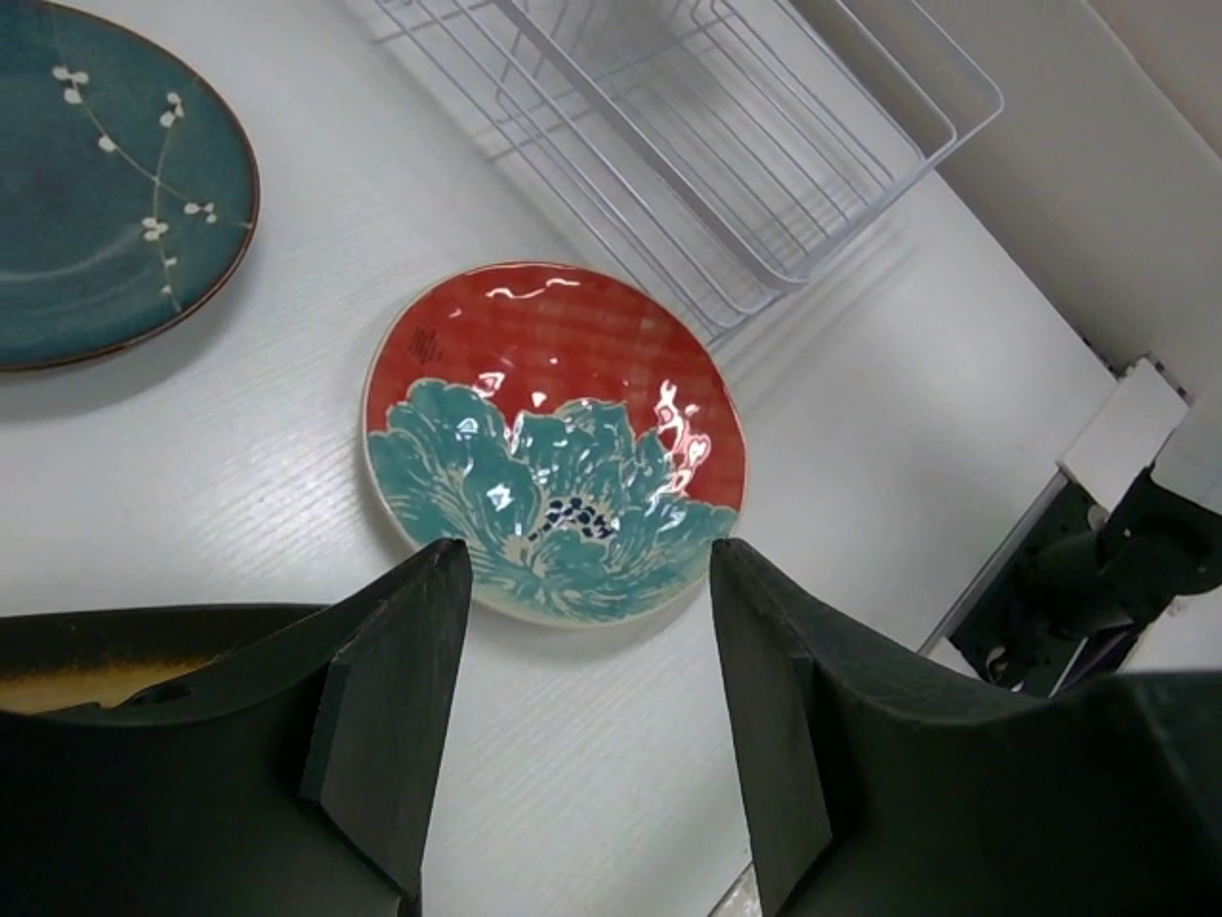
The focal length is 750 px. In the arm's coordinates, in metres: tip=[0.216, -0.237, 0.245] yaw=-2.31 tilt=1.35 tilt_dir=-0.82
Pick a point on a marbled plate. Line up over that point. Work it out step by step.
Marbled plate: at (554, 421)
Going straight down, the gripper lands at: (430, 710)
Error right in the image: about 0.052 m
Error up in the image: about 0.158 m
Image right, in the arm's axes = (cos(yaw), sin(yaw)) = (cos(-2.31), sin(-2.31)) = (-0.674, -0.739)
Image up, in the arm's axes = (-sin(yaw), cos(yaw)) = (0.739, -0.674)
Move = error right * image right + error up * image up = 0.052 * (-0.674, -0.739) + 0.158 * (0.739, -0.674) = (0.082, -0.145) m
New position = tip + move = (0.216, -0.237) + (0.082, -0.145) = (0.298, -0.382) m
Length of the move = sqrt(0.082^2 + (-0.145)^2) = 0.167 m
Already lined up (within 0.02 m)? 0.167 >= 0.02, so no
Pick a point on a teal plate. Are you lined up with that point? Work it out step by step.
Teal plate: at (128, 176)
Going straight down, the gripper lands at: (430, 710)
Error right in the image: about -0.183 m
Error up in the image: about 0.254 m
Image right, in the arm's axes = (cos(yaw), sin(yaw)) = (cos(-2.31), sin(-2.31)) = (-0.674, -0.739)
Image up, in the arm's axes = (-sin(yaw), cos(yaw)) = (0.739, -0.674)
Move = error right * image right + error up * image up = -0.183 * (-0.674, -0.739) + 0.254 * (0.739, -0.674) = (0.311, -0.036) m
New position = tip + move = (0.216, -0.237) + (0.311, -0.036) = (0.527, -0.273) m
Length of the move = sqrt(0.311^2 + (-0.036)^2) = 0.313 m
Lined up (within 0.02 m)? 0.313 >= 0.02, so no
